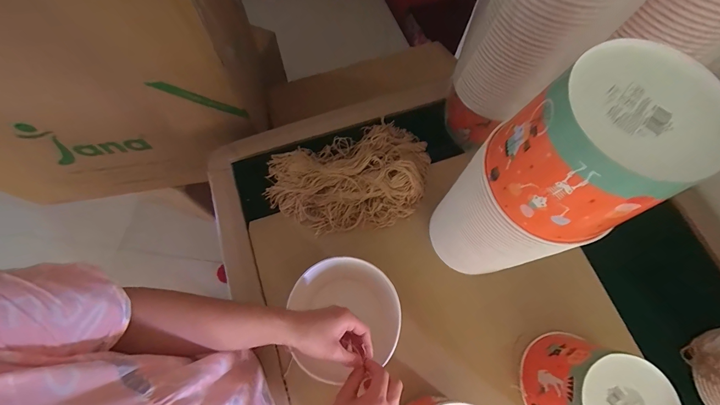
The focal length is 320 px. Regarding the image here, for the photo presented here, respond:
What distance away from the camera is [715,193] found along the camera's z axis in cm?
69.1

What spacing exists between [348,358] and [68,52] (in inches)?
27.20

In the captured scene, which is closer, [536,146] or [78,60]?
[536,146]

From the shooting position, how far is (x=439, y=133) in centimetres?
71.7

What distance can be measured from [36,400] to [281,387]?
40.0 centimetres

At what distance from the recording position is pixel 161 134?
734 millimetres

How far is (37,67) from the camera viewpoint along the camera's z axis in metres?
0.59

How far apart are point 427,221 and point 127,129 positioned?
0.68 m

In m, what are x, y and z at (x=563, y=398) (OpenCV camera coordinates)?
(0.289, 0.278, 0.461)

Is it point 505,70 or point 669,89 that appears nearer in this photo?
point 669,89

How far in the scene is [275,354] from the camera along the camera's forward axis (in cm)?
55.8

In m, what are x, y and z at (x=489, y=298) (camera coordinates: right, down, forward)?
(0.249, 0.184, 0.623)

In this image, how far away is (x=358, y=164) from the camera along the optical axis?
2.031 ft

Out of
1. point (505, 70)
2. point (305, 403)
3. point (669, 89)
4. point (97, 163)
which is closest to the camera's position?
point (669, 89)

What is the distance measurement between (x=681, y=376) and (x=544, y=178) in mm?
674

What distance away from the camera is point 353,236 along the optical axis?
63.3 centimetres

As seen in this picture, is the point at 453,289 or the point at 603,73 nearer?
the point at 603,73

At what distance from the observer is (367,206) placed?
2.041ft

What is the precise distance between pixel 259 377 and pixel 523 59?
57.9cm

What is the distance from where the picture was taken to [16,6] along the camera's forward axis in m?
0.48

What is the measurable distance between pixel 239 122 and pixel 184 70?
156 mm

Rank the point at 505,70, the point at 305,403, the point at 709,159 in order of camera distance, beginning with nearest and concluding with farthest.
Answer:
the point at 709,159 < the point at 505,70 < the point at 305,403

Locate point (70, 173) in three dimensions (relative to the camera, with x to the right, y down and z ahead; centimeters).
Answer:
(-71.6, -7.1, 80.2)
